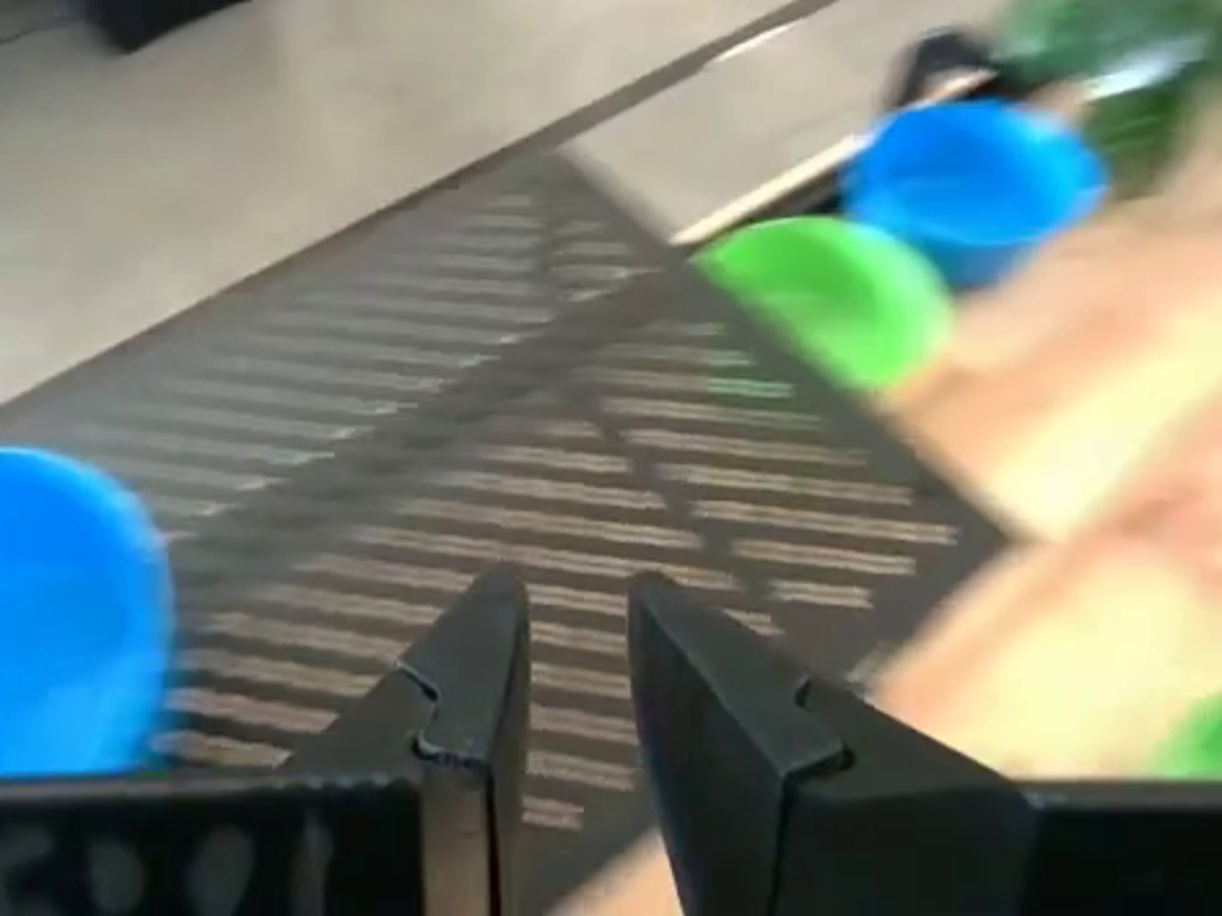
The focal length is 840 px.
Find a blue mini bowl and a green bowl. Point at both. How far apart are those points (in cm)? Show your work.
Blue mini bowl: pixel (976, 177), depth ≈ 49.0 cm
Green bowl: pixel (831, 281), depth ≈ 46.4 cm
Difference in the image plane ≈ 11.7 cm
Depth difference = 49.0 - 46.4 = 2.6 cm
Total distance = sqrt(difference in the image plane^2 + depth difference^2) = sqrt(11.7^2 + 2.6^2) = 12.0 cm
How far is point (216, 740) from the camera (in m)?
0.219
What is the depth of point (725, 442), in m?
0.256
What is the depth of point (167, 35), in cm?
232.6
